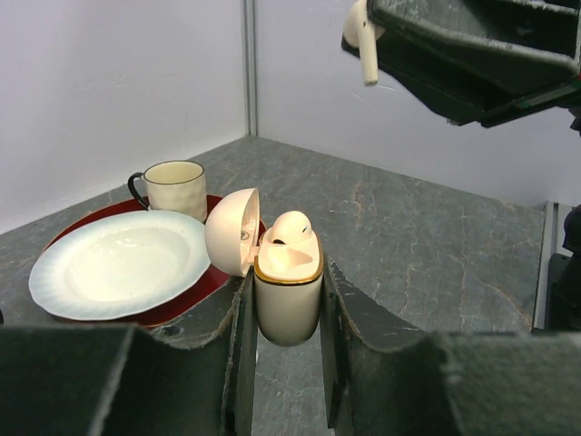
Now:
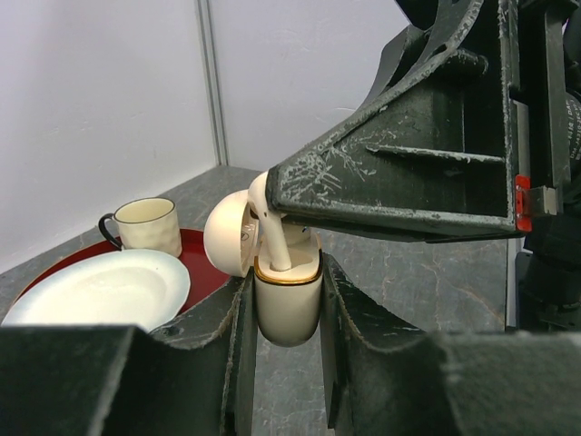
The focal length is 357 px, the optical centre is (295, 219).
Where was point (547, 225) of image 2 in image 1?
out of view
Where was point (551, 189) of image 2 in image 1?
out of view
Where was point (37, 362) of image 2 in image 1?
on the gripper
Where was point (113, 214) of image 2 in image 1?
[143, 174]
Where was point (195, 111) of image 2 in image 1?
[230, 77]
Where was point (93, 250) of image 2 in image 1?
[121, 207]
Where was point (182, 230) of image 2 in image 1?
[208, 196]
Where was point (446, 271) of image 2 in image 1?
[474, 264]
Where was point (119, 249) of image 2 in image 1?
[146, 209]
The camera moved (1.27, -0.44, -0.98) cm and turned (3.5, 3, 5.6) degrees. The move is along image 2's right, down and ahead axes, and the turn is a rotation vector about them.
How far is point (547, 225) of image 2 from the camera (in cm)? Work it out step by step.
Match in image 1: out of view, so can't triangulate
Depth: about 39.4 cm
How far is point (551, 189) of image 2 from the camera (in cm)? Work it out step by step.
Match in image 1: out of view, so can't triangulate
Depth: about 11.9 cm
